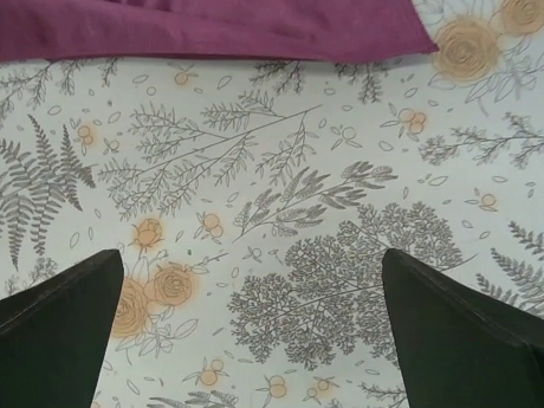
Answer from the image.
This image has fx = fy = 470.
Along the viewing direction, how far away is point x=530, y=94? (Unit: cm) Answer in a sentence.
Relative to the camera, point x=530, y=94 sits at a depth of 28.4 cm.
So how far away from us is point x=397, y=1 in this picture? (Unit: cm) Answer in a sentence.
Along the camera's viewing axis, point x=397, y=1 is 28.8 cm out.
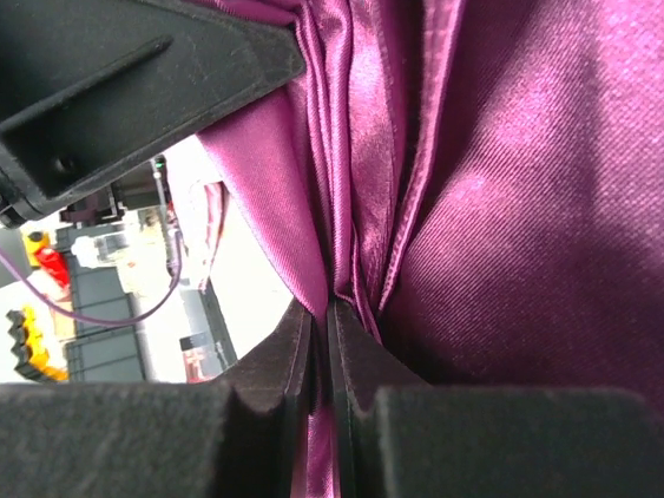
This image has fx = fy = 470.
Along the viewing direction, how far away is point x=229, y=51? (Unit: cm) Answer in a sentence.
Relative to the camera, point x=229, y=51 sits at a depth of 12.1 cm.
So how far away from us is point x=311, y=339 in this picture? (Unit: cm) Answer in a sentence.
Along the camera's viewing axis, point x=311, y=339 is 12.3 cm out.
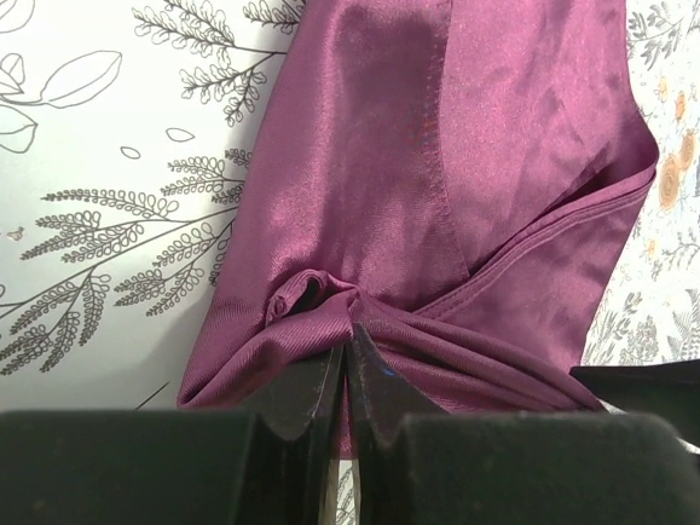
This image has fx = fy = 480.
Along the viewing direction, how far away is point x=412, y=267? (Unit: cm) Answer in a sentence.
Relative to the camera, point x=412, y=267 sits at a depth of 17.9 cm.
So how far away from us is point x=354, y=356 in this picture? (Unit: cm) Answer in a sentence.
Along the camera's viewing axis, point x=354, y=356 is 11.0 cm out.
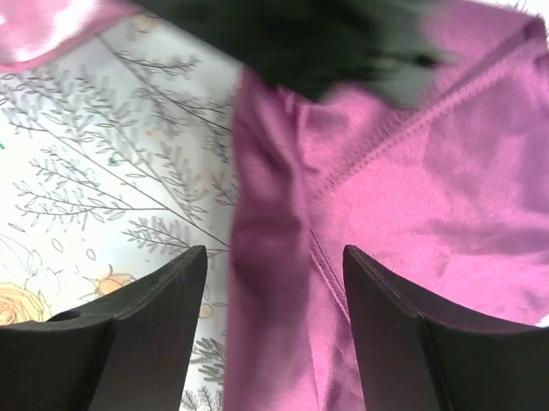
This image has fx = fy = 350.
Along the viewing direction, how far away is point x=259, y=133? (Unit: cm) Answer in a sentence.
Relative to the camera, point x=259, y=133 sits at a depth of 13.6 cm.
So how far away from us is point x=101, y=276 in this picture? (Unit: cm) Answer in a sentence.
Along the camera's viewing axis, point x=101, y=276 is 17.3 cm out.
